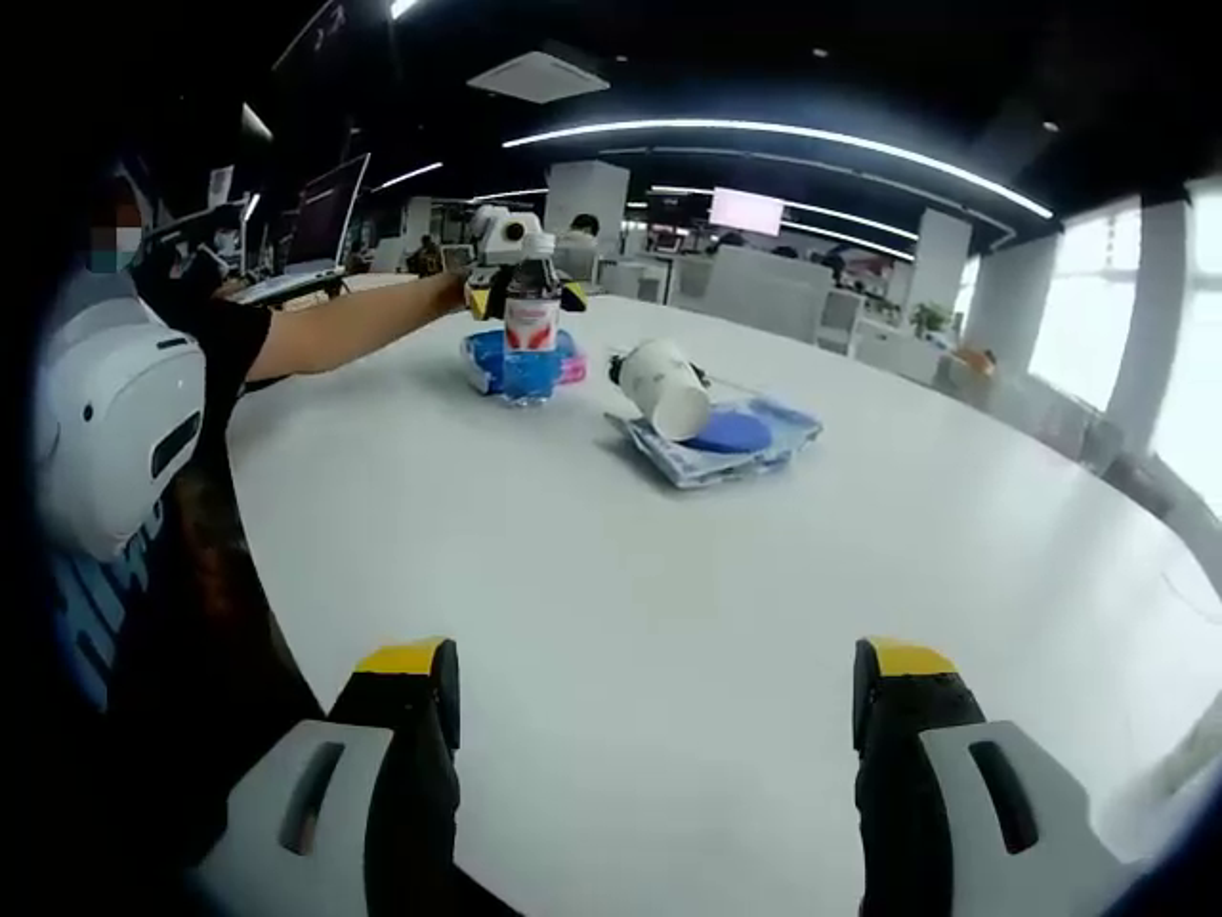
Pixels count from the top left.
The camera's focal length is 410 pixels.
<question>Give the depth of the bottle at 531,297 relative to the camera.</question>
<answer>373 mm</answer>
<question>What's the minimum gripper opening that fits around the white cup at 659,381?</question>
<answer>57 mm</answer>
